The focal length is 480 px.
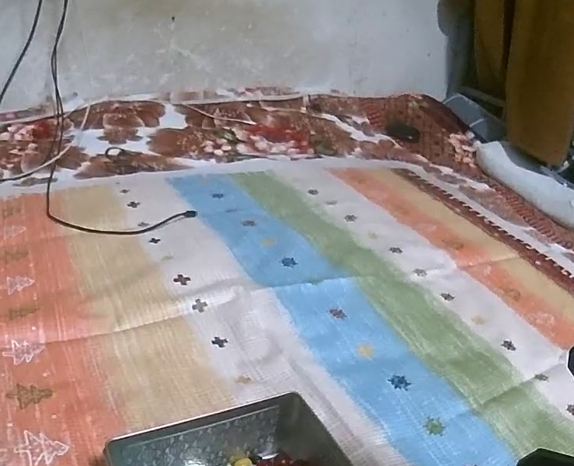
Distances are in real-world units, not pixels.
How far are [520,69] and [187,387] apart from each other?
3.952 ft

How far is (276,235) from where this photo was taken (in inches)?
26.84

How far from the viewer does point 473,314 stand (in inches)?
22.92

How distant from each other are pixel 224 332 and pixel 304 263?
18.3cm

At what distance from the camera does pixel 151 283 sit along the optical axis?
529 millimetres

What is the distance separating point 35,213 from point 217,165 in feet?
1.242

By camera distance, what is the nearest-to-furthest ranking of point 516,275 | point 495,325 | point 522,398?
point 522,398 → point 495,325 → point 516,275

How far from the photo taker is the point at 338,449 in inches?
11.01

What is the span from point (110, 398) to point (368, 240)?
0.465 m

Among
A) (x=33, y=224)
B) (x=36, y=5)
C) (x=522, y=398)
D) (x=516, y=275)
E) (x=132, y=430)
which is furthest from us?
(x=36, y=5)

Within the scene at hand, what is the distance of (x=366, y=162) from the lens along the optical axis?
1.101m

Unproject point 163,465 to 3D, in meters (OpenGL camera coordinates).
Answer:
(-0.081, -0.156, -0.287)

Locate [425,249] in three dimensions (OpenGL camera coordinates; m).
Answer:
(0.216, -0.018, -0.729)

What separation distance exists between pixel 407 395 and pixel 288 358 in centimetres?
12.1

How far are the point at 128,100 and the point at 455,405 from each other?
96.6 centimetres

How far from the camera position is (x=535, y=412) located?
1.408ft

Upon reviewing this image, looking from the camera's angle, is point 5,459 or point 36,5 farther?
point 36,5

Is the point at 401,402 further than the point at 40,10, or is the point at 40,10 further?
the point at 40,10

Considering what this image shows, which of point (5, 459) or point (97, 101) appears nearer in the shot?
point (5, 459)

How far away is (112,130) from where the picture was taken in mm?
982

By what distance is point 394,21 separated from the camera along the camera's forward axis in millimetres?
1344

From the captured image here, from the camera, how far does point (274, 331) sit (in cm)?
48.0

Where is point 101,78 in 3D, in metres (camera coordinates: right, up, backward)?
(-0.418, 0.389, -1.049)
